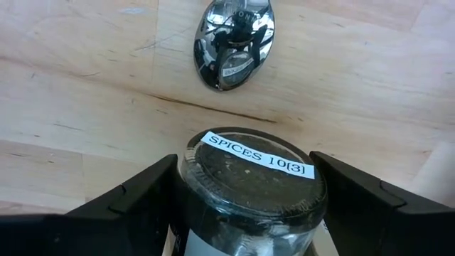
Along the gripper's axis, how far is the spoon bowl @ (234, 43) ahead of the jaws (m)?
0.006 m
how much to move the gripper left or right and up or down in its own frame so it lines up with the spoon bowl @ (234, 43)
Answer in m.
left 0.007 m, up 0.055 m
